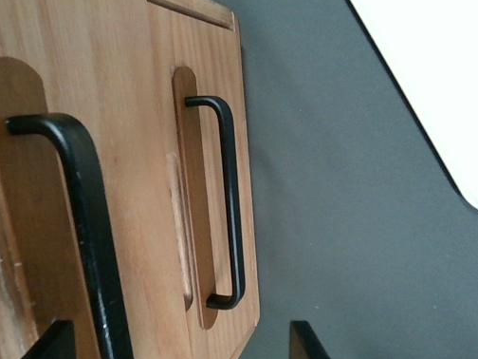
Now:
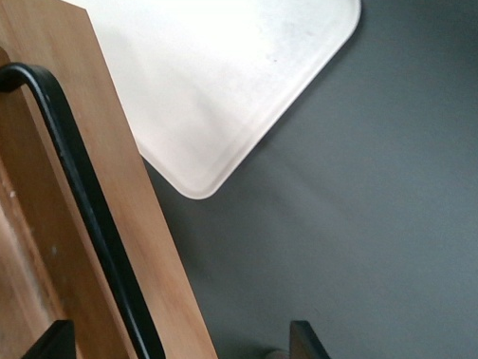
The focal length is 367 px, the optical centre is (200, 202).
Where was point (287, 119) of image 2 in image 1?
out of view
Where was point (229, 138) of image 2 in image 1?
out of view
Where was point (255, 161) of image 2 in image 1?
out of view
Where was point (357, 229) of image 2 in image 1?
out of view
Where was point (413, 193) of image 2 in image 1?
out of view
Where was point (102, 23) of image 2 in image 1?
out of view
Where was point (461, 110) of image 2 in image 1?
out of view
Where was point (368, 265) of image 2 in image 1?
out of view
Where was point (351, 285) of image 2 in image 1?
out of view
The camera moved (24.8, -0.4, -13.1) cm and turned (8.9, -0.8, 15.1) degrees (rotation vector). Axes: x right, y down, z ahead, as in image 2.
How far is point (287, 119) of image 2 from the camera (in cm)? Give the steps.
In image 1: out of view, so can't triangulate
Depth by eye: about 37.6 cm
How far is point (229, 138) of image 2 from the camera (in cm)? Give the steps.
In image 1: out of view, so can't triangulate
Depth by eye: about 40.2 cm
